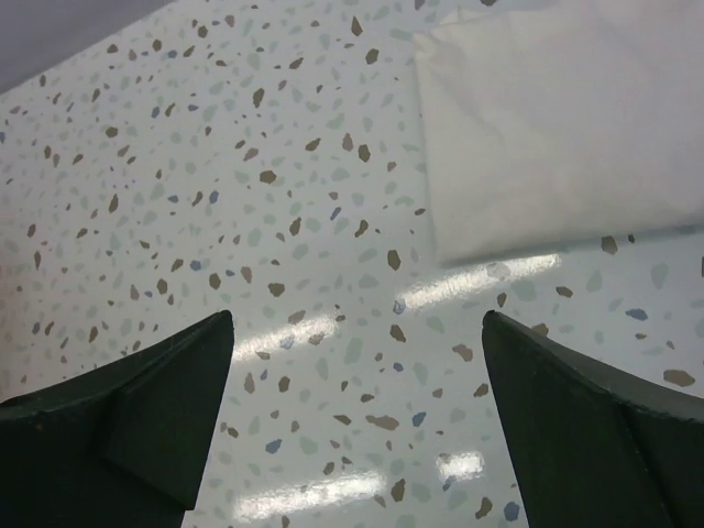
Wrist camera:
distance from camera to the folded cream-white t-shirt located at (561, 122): 35.5 cm
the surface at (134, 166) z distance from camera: 54.2 cm
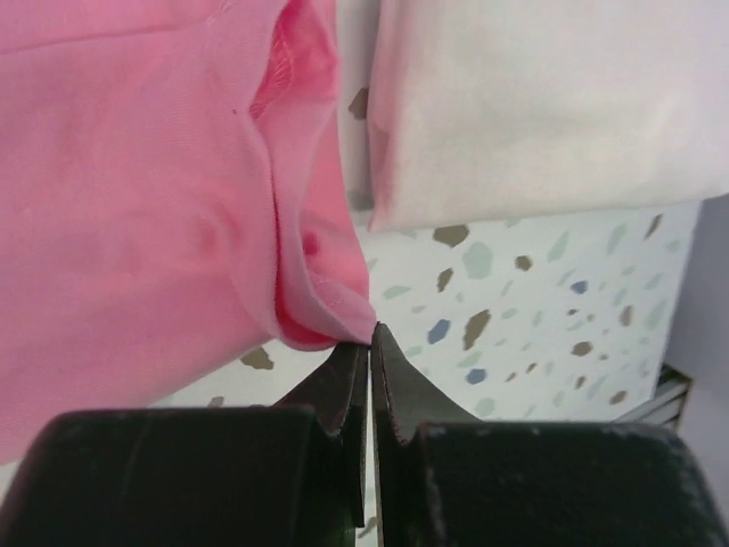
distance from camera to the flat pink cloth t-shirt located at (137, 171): 14.5 cm
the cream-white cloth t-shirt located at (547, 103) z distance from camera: 15.8 cm
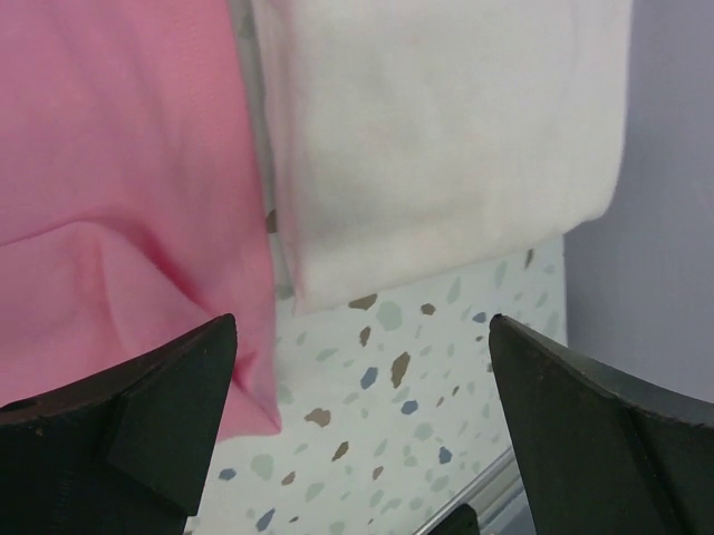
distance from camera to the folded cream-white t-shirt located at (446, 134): 21.1 cm
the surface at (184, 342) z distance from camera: 11.5 cm
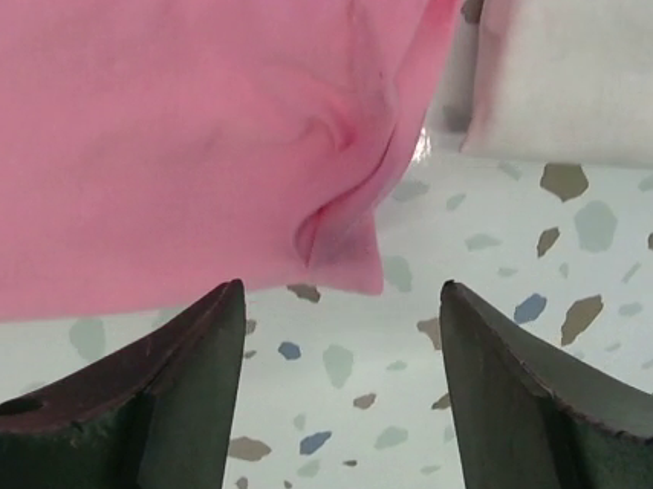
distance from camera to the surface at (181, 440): 9.2 cm
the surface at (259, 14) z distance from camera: 18.9 cm
